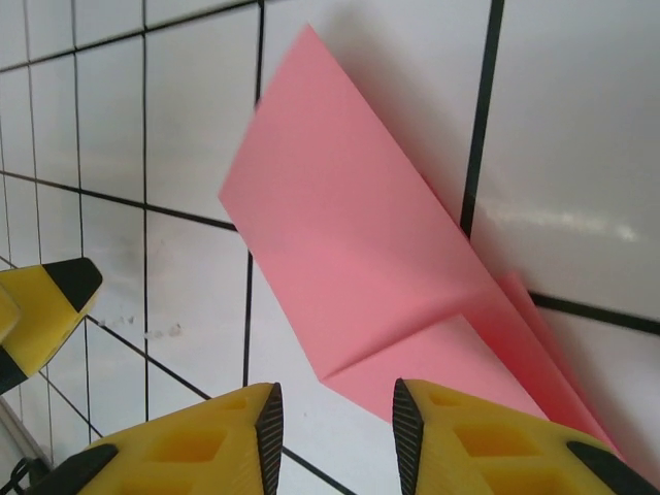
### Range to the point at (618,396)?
4.2 inches, roughly.

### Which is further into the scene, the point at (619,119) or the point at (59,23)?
I'd go with the point at (59,23).

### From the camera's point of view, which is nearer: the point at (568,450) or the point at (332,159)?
The point at (568,450) sits closer.

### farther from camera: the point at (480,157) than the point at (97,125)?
nope

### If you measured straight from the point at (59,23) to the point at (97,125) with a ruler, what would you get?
Looks like 3.8 inches.

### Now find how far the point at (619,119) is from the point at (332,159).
3.3 inches

